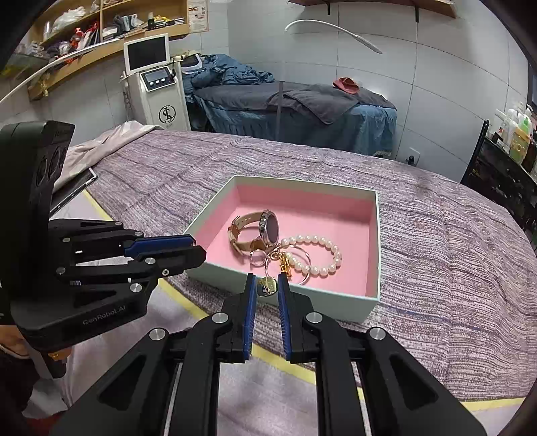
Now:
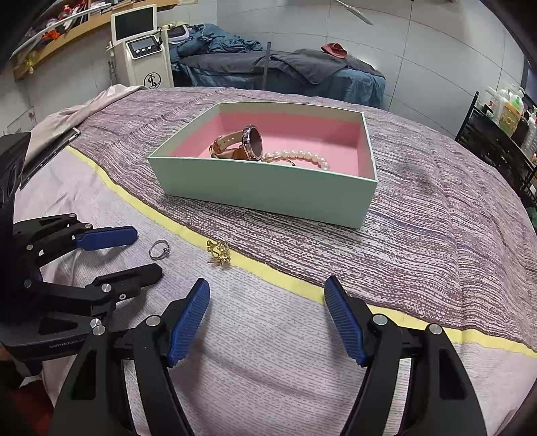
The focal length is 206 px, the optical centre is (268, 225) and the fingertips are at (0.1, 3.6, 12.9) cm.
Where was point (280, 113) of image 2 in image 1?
[295, 190]
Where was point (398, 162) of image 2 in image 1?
[408, 236]
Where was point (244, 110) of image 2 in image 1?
[260, 184]
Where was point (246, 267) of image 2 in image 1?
[265, 358]
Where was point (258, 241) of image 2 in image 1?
[275, 336]
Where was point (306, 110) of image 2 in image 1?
[321, 188]
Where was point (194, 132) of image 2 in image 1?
[213, 210]
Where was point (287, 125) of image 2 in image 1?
[302, 202]
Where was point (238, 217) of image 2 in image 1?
[257, 311]
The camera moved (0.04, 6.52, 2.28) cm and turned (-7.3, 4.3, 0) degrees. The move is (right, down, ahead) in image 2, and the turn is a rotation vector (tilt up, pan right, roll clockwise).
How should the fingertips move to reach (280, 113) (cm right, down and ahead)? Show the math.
Same point in image 1: (295, 190)
Lens distortion: too large to triangulate
Estimated depth: about 23.7 cm
Right of the camera: about 1.6 cm
Down from the camera: about -14.5 cm
Offset = (right, down, depth) - fingertips = (1.6, -14.5, 23.7) - (0.1, 3.6, 12.9) = (1.5, -18.1, 10.8) cm
Is that point where the fingertips would close? no
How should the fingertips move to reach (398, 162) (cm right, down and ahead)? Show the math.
Same point in image 1: (408, 236)
Lens distortion: too large to triangulate
Estimated depth: about 21.4 cm
Right of the camera: about 16.5 cm
Down from the camera: about -8.1 cm
Offset = (right, down, depth) - fingertips = (16.5, -8.1, 21.4) - (0.1, 3.6, 12.9) = (16.4, -11.7, 8.5) cm
Is that point where the fingertips would close? no
